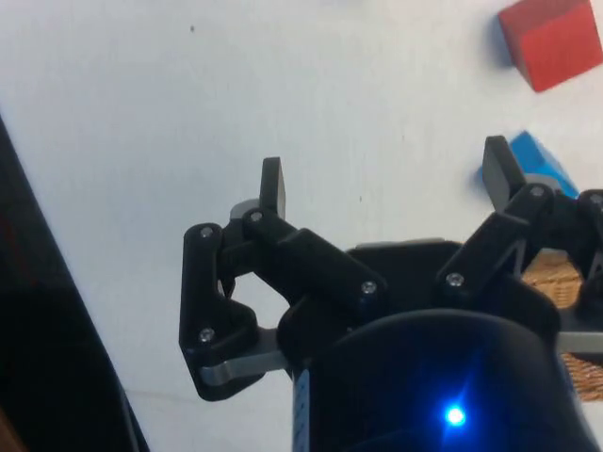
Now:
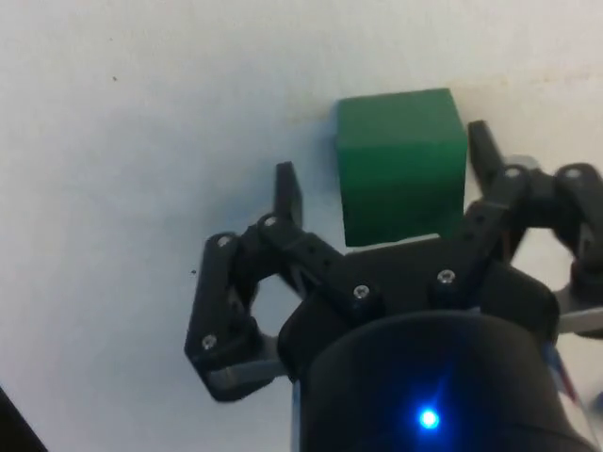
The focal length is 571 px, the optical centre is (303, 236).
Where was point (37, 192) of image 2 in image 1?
out of view
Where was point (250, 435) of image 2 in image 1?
[218, 196]
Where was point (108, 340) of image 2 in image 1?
[114, 92]
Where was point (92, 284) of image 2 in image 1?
[108, 35]
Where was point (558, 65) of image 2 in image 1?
out of view
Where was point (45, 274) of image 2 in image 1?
[71, 21]
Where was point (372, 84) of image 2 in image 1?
out of view
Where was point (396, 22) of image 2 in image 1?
out of view
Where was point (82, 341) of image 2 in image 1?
[91, 91]
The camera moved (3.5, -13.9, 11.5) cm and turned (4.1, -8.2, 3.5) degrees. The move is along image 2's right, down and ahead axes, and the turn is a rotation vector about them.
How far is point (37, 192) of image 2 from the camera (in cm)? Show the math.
Match in image 1: out of view, so can't triangulate
Depth: about 30.4 cm
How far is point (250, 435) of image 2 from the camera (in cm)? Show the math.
Match in image 1: (218, 196)
Lens distortion: small
Without the rotation = (218, 196) rotated by (-4.1, 8.2, -3.5) degrees = (299, 240)
Parallax in y = 240 - 435 = -195 px
Pixels from centre = 240 - 236 = 4 px
Depth = (focal length * move down - pixels from centre * move ahead) / parallax = (571 * (-13.9) - 4 * 11.5) / (-195) = (-7936.9 - 46) / (-195) = -7982.9 / (-195) = 40.9 cm
